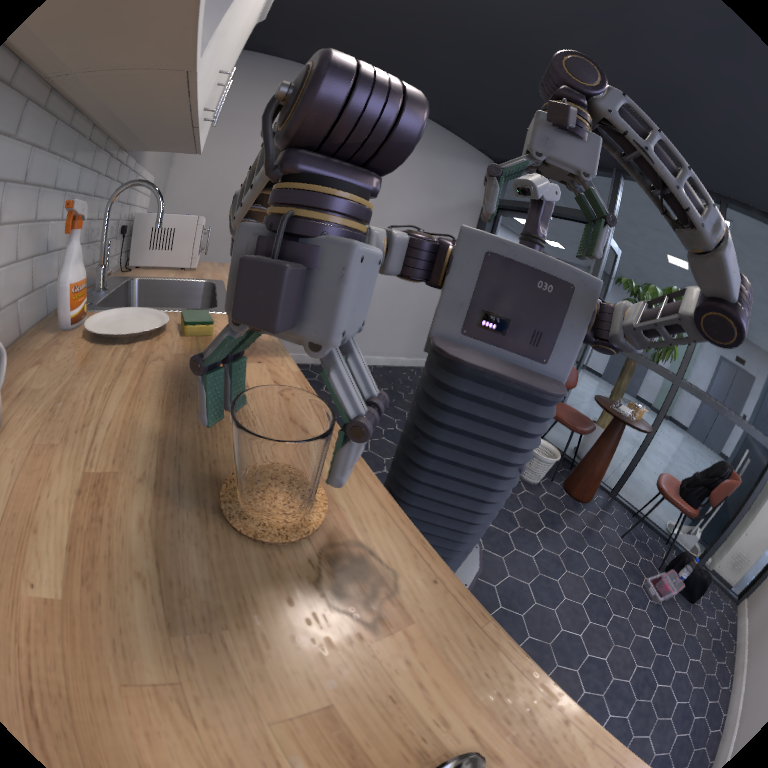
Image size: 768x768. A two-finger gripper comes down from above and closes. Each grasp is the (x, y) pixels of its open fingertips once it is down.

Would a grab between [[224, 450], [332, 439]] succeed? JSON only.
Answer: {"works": true}

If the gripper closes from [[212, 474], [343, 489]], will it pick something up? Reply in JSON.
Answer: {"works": false, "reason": "slips"}

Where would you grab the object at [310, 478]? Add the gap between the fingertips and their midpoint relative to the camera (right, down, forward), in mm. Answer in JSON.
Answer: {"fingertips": [[223, 439], [336, 452]], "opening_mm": 90, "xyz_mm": [-80, 48, 225]}

